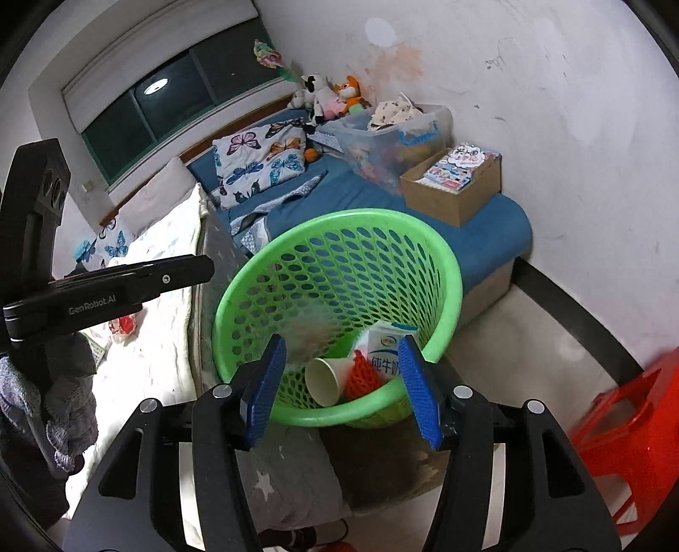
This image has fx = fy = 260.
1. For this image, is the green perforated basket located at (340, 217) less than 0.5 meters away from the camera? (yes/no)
yes
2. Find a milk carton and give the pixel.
(386, 348)
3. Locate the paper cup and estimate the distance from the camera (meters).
(323, 382), 0.361 meters
